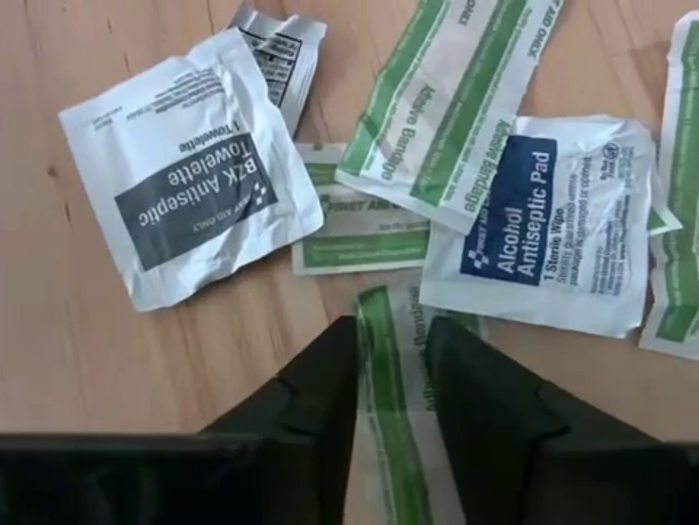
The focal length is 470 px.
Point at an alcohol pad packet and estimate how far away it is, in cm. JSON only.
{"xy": [545, 219], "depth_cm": 10.8}
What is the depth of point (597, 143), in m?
0.109
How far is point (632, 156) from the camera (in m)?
0.108
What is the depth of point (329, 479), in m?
0.066
